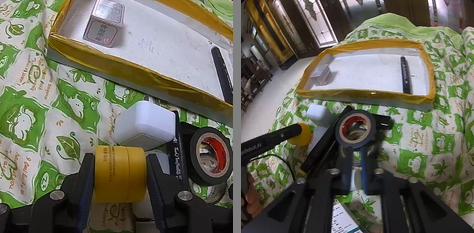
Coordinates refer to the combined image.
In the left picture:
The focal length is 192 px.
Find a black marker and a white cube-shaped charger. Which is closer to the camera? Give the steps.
Black marker: at (224, 74), depth ≈ 26.9 cm
White cube-shaped charger: at (148, 125), depth ≈ 14.4 cm
Compare the depths: 14.4 < 26.9
Answer: white cube-shaped charger
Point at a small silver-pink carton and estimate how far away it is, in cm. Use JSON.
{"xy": [105, 22], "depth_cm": 18.2}
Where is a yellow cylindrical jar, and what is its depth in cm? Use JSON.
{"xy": [119, 174], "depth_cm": 10.3}
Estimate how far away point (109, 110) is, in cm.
18.0
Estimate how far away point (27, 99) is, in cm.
14.1
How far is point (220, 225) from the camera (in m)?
0.058
